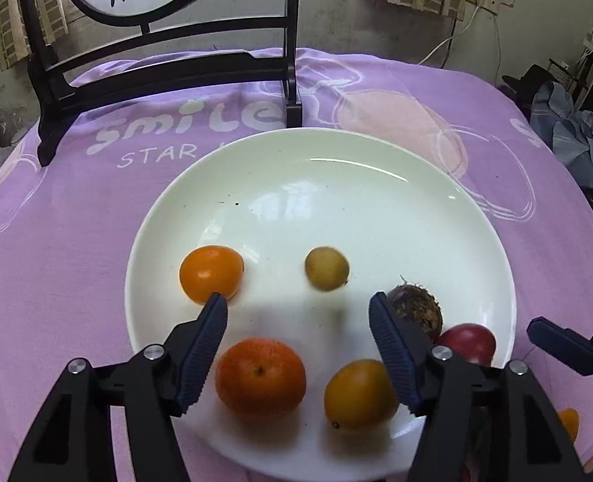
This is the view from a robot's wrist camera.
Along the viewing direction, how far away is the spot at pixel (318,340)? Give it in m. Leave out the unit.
0.159

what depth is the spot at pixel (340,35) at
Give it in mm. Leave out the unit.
751

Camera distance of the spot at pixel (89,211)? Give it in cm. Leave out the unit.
20.3

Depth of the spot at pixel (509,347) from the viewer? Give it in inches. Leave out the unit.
4.9

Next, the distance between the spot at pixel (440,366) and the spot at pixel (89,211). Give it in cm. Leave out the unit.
27.5

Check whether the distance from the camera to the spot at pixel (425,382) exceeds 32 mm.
Yes

